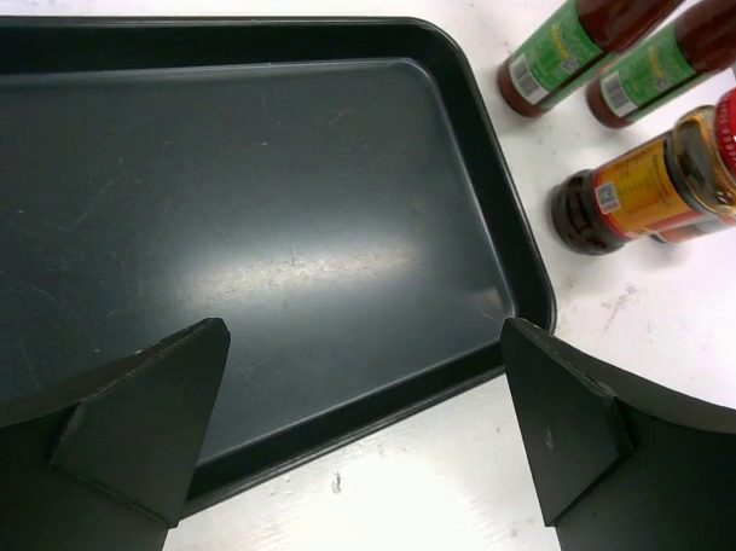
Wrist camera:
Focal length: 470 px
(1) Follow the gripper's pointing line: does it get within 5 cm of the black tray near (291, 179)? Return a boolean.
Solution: False
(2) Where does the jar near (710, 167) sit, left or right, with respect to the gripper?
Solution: Right
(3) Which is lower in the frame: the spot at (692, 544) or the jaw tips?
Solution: The spot at (692, 544)
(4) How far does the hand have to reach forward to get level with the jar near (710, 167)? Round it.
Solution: ~13 cm
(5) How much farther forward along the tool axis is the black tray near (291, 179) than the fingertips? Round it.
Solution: ~14 cm
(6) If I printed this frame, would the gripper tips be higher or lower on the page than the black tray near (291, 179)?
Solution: Lower
